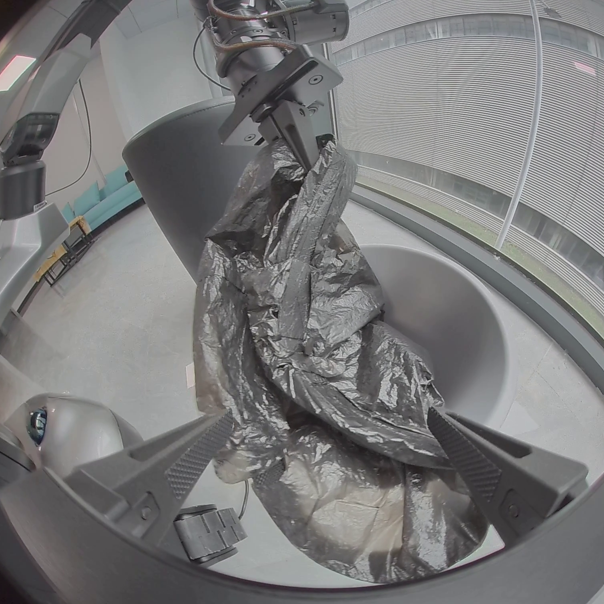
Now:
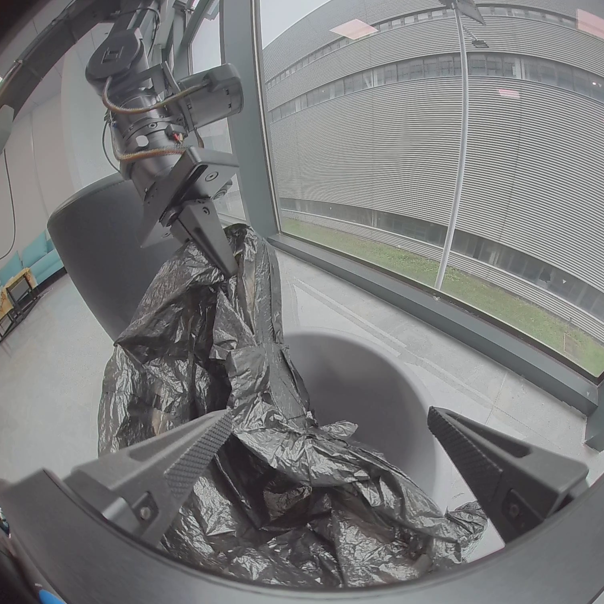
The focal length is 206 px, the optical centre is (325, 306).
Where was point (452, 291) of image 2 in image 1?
[512, 256]
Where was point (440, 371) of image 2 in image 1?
hidden
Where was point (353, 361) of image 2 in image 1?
[432, 278]
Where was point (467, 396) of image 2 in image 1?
[513, 354]
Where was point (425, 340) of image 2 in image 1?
hidden
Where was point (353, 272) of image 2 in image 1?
[416, 221]
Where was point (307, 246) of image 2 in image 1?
[369, 193]
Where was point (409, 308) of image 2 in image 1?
[468, 263]
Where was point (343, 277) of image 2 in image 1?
[406, 225]
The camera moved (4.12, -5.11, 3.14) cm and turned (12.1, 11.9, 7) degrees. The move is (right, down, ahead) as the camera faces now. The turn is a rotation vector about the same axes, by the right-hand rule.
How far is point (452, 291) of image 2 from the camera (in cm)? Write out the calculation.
In image 1: (512, 256)
Lens distortion: too large to triangulate
Depth ≈ 51.7 cm
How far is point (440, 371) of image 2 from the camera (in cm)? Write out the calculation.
In image 1: hidden, so can't triangulate
Depth ≈ 40.4 cm
